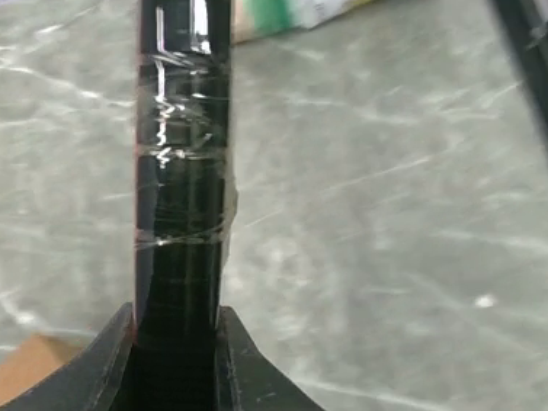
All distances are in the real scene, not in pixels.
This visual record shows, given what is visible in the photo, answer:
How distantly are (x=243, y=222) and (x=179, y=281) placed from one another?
0.357 m

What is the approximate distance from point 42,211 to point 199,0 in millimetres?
449

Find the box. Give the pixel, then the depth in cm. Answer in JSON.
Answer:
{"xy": [26, 368], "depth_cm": 33.4}

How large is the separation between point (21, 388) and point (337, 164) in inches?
11.35

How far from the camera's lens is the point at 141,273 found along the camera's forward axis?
0.107m

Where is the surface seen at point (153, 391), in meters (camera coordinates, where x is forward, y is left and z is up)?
(0.085, 0.019, -0.029)

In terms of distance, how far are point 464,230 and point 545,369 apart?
0.354 ft

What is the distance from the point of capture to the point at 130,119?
524 mm

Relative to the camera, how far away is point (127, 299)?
45.4 cm

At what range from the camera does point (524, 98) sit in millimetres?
465

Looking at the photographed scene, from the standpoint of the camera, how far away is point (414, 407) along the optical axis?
0.388m

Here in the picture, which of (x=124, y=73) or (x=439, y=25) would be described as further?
(x=124, y=73)

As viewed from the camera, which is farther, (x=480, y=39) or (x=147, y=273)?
(x=480, y=39)

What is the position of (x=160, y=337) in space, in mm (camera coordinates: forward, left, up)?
(107, 22, -26)

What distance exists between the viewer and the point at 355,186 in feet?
1.506

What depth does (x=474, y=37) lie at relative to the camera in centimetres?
49.4

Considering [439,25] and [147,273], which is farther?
[439,25]

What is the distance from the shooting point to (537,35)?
485mm
